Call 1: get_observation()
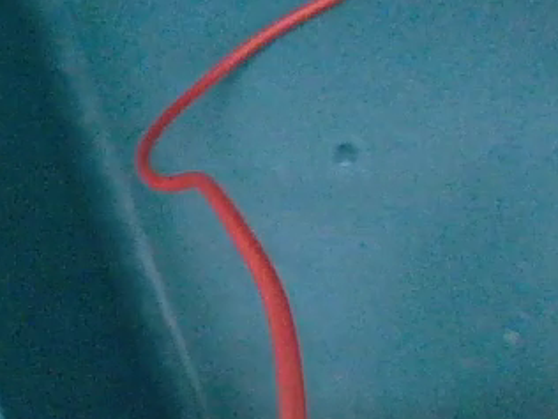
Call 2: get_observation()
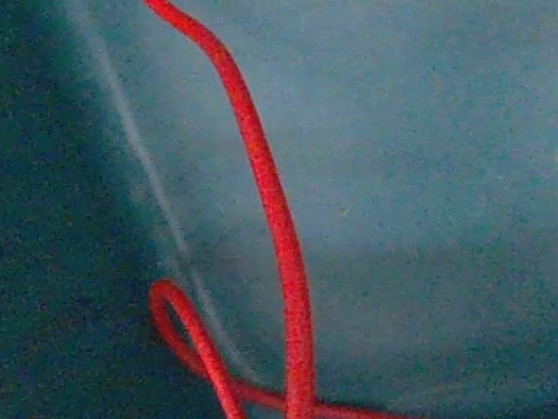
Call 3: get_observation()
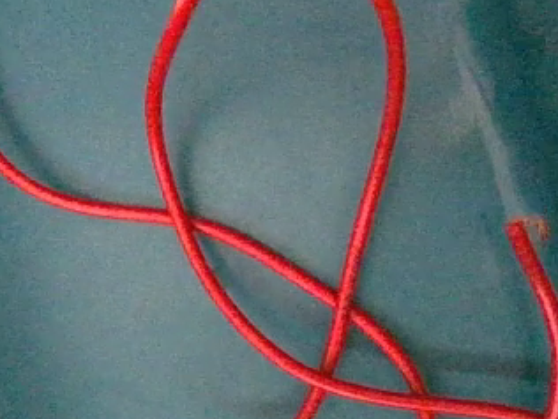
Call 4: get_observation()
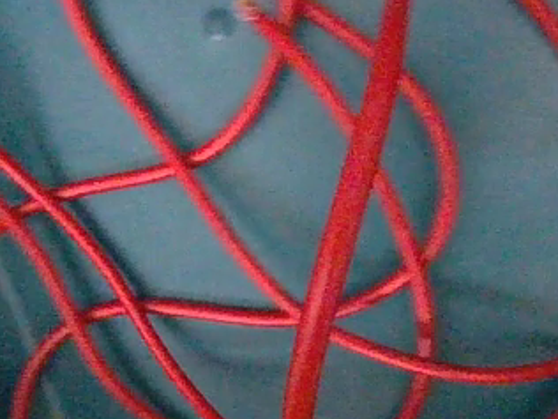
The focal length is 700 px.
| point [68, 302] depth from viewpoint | 15cm |
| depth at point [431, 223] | 14cm |
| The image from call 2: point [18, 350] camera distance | 12cm |
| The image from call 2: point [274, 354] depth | 17cm |
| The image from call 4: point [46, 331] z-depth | 16cm |
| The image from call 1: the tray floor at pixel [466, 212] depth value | 18cm |
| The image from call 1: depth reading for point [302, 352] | 19cm |
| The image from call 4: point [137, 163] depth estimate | 15cm |
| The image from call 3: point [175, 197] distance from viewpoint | 15cm |
